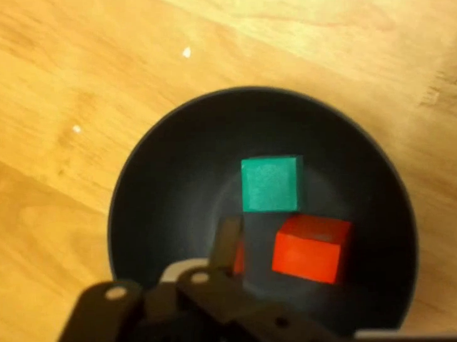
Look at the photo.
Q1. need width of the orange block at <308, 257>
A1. roughly 3.9 centimetres

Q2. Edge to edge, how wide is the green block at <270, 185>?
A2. roughly 3.5 centimetres

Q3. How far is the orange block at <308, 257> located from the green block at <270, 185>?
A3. roughly 4.9 centimetres

